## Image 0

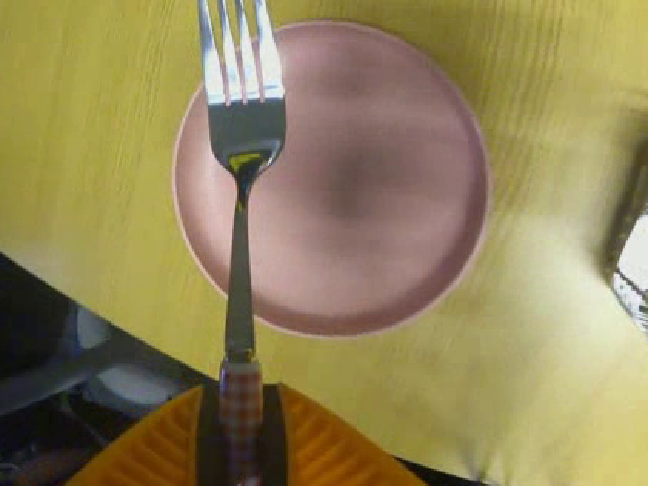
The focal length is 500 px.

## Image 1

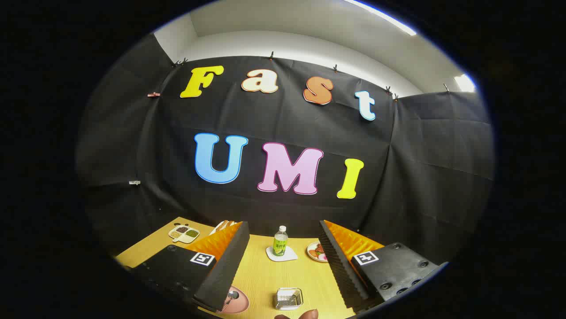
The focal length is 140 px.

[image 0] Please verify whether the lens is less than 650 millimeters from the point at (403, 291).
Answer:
yes
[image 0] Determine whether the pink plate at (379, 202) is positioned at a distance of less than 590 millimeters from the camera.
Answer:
yes
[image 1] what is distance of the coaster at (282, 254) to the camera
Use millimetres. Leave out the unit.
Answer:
569
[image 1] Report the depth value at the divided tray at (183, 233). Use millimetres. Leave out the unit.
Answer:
566
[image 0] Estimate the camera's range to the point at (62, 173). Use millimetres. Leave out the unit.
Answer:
421
